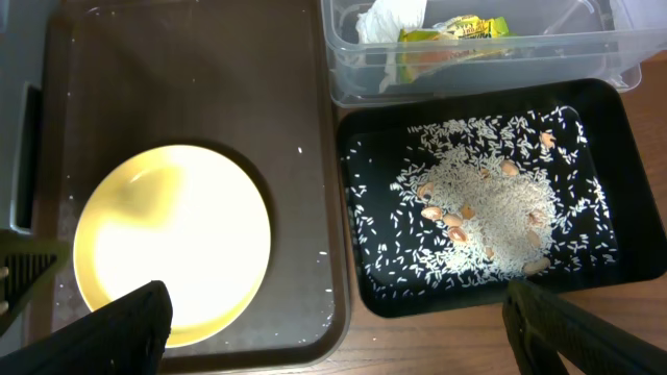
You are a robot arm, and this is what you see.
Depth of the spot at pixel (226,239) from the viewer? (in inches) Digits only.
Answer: 13.1
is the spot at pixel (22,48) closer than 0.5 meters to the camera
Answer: yes
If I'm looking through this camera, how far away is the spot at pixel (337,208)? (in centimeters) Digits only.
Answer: 33.1
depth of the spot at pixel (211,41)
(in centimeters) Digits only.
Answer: 37.4
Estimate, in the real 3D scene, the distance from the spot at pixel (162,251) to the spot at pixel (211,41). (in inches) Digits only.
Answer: 9.1
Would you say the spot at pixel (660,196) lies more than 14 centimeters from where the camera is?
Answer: yes
